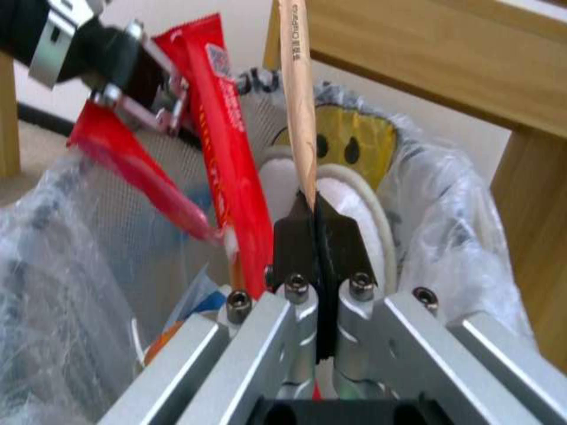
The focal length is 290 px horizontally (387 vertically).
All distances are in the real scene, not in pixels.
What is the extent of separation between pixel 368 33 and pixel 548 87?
0.712 ft

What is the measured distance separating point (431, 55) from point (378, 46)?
0.211ft

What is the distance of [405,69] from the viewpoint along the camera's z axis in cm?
35.4

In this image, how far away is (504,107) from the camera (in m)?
0.346

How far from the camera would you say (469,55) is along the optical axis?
339mm

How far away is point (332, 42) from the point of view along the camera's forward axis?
0.361 meters

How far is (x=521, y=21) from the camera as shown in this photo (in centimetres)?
32.4

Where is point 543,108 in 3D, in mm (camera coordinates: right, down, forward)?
(313, -93, 340)

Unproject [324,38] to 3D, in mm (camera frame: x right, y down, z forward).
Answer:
(52, -166, 362)

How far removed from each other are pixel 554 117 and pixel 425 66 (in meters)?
0.160

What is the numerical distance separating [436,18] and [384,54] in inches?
2.52

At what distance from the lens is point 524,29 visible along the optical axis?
12.79 inches

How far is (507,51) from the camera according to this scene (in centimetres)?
33.2

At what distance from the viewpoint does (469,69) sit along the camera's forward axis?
1.125 ft

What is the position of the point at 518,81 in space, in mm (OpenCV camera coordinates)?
(282, -117, 337)

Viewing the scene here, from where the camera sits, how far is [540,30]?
323mm
